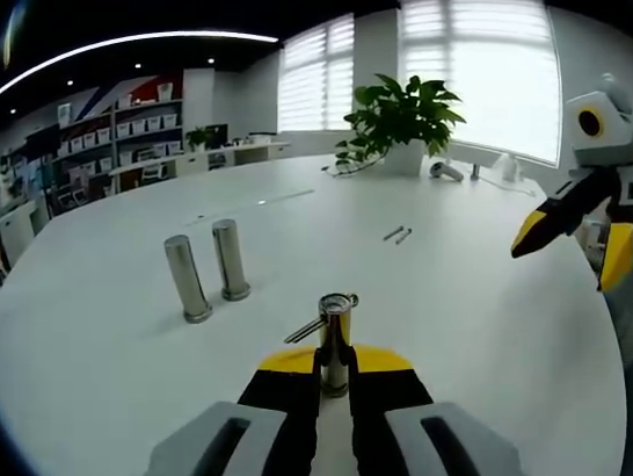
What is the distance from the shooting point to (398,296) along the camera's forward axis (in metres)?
0.20

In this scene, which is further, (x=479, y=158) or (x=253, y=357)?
(x=479, y=158)

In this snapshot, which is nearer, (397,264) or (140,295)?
(140,295)

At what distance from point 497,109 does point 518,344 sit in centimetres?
240.2

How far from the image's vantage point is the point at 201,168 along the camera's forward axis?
260.7 centimetres

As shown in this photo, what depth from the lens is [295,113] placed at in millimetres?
3686

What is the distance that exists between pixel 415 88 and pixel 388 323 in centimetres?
82.4

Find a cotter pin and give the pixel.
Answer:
(311, 326)

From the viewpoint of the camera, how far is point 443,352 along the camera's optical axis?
137 mm

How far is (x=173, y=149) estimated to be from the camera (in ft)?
13.73

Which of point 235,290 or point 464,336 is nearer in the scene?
point 464,336

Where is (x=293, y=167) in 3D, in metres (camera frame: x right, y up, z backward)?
(-0.084, 0.258, -0.877)

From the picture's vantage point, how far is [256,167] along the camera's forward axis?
920 mm

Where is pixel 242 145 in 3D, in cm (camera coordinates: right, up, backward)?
(-103.3, 127.6, -314.1)

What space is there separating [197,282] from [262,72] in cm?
521.7

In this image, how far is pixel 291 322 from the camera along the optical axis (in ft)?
0.57

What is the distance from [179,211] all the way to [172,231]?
0.11 m

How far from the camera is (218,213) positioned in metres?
0.41
